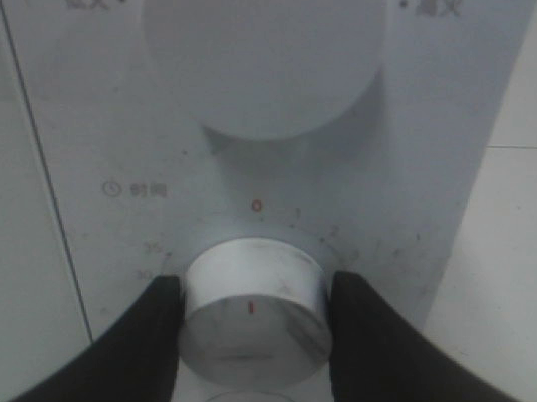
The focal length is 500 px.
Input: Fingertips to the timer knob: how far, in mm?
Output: 12
